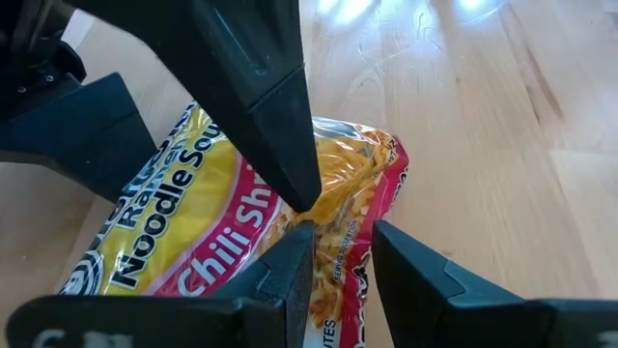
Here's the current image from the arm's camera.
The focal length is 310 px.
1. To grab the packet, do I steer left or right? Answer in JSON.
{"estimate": "left"}
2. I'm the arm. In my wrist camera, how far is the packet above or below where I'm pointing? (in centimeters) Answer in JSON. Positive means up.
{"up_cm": 1.0}
